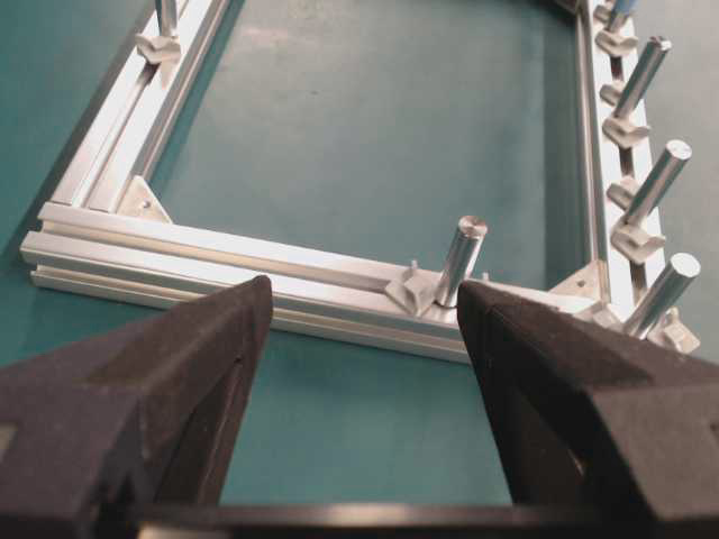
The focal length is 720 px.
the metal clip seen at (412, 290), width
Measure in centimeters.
Around 1.9 cm.
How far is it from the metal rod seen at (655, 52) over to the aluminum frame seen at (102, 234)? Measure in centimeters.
Around 30.0 cm.
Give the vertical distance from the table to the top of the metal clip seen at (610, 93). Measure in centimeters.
Around 4.2 cm.
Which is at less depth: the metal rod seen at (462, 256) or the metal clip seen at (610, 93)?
The metal rod.
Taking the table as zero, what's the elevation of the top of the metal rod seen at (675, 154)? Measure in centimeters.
Around 9.2 cm.
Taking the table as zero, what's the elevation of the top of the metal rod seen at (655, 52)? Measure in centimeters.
Around 9.3 cm.
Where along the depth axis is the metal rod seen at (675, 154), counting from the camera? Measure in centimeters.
Around 32.7 cm.
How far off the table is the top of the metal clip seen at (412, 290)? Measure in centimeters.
Around 3.9 cm.
